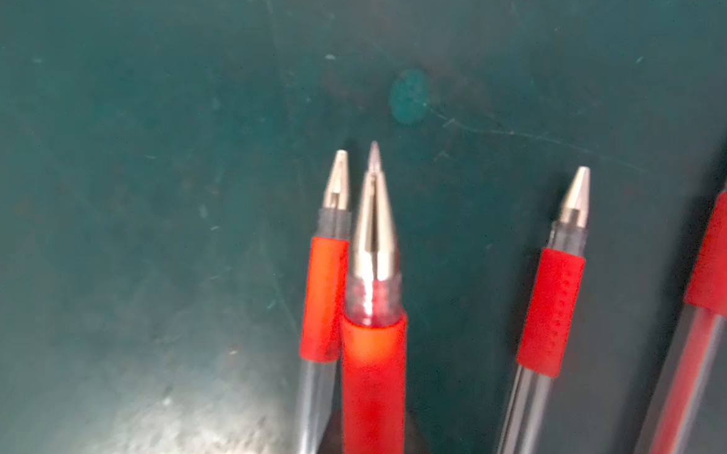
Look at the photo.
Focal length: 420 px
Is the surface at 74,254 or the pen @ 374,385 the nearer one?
The pen @ 374,385
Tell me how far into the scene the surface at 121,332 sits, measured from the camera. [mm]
122 mm
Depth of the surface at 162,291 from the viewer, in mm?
122 mm
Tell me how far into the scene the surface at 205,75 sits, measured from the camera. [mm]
123 mm
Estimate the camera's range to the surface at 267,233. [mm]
121 mm
